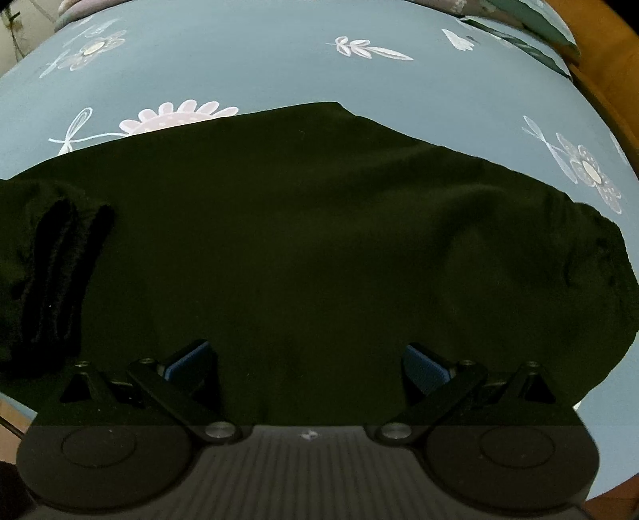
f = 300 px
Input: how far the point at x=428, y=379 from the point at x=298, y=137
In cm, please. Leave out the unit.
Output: 18.8
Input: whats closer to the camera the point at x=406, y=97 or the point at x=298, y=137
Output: point at x=298, y=137
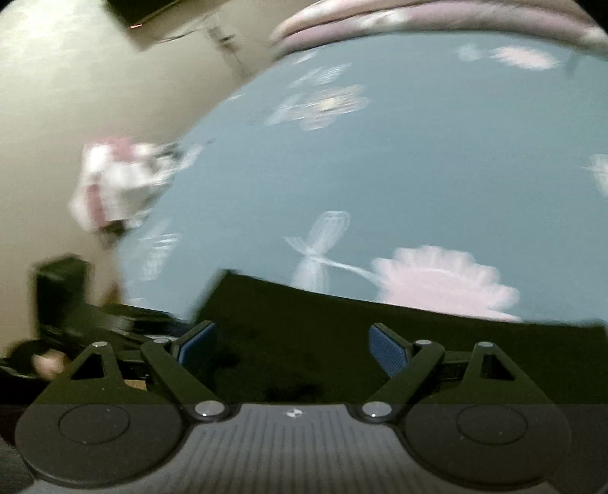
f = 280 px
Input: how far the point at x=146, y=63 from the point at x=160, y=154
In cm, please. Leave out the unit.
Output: 96.8
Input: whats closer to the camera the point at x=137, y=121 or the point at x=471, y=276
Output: point at x=471, y=276
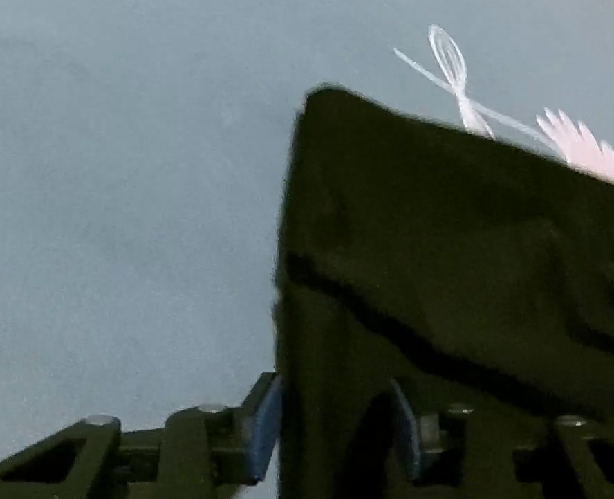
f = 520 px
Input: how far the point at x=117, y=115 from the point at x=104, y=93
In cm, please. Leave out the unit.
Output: 1.3
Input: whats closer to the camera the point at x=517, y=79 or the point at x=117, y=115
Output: point at x=117, y=115
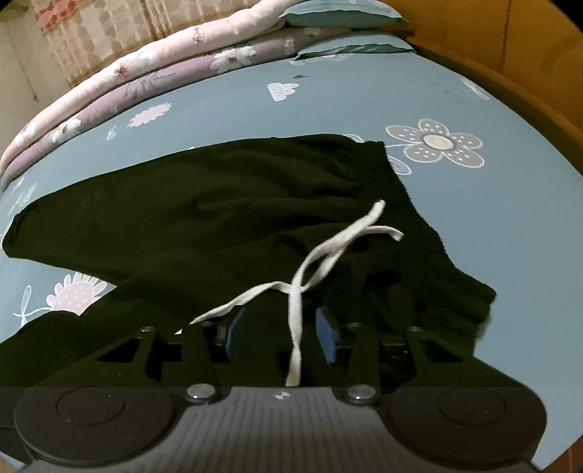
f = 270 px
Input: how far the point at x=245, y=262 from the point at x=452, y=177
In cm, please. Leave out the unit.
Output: 27.9
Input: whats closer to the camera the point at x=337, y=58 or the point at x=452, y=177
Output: point at x=452, y=177
